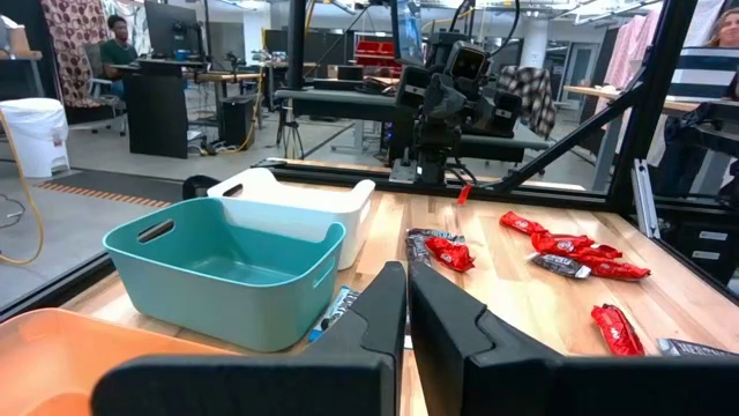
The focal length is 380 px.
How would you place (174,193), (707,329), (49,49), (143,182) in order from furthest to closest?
(49,49)
(143,182)
(174,193)
(707,329)

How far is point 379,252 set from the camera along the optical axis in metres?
0.510

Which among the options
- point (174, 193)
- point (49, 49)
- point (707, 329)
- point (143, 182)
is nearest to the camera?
point (707, 329)

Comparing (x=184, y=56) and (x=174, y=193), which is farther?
(x=184, y=56)

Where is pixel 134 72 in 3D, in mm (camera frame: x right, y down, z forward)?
(-2448, -1431, 3807)

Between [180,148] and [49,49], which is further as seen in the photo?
[49,49]

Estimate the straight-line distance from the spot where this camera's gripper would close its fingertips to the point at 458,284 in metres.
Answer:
0.354

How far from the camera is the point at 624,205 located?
2.292 feet

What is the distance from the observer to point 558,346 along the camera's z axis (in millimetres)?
353

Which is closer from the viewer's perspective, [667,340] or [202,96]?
[667,340]

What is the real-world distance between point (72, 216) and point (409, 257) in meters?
2.964

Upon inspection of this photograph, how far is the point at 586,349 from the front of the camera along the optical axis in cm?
35.0

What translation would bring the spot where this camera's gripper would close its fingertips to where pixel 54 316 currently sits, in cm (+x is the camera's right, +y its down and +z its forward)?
(-23.1, 5.3, 14.7)

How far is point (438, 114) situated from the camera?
1.768ft

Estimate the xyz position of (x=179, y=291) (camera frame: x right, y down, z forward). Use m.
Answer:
(-0.160, 0.066, 0.309)

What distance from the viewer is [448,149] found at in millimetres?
721

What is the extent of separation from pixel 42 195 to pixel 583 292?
3.702 metres

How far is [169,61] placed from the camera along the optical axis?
3800 mm

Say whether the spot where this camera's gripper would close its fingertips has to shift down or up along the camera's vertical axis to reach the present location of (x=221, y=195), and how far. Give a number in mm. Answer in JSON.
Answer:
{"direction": "up", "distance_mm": 39}

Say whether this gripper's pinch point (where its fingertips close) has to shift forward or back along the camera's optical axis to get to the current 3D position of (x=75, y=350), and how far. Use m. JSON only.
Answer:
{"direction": "forward", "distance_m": 0.150}

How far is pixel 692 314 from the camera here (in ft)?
1.352

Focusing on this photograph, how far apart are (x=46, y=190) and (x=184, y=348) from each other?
12.241ft

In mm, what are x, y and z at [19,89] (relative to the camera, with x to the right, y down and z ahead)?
(-3211, -1107, 3367)

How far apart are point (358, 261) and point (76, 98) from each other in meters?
6.238

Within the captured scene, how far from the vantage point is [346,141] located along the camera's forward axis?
4890 millimetres

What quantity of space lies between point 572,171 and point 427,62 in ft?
12.330

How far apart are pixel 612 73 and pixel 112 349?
13.573 feet
